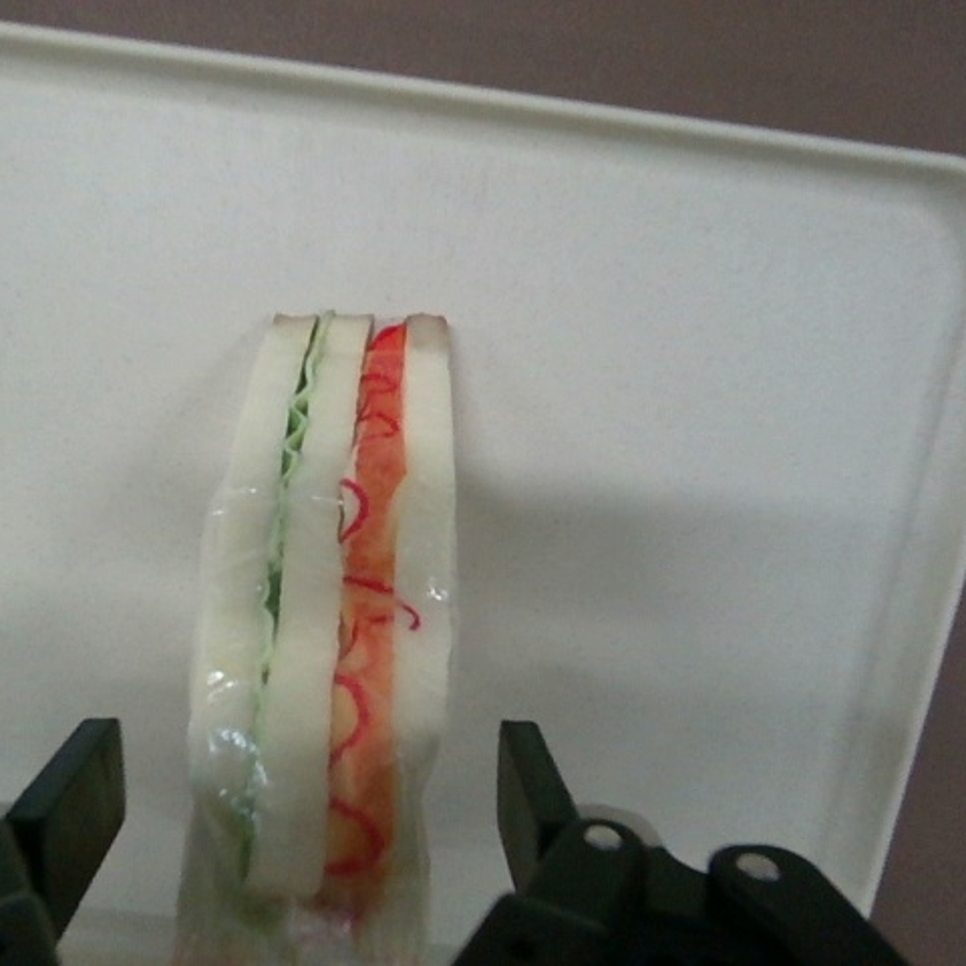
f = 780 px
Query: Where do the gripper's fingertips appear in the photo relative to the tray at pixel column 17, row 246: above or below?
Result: Below.
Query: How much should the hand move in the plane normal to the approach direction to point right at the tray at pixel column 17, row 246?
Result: Left by 8.1 cm and up by 10.9 cm.
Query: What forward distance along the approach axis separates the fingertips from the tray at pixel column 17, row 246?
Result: 5.9 cm.
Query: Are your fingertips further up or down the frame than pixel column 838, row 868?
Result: Up.
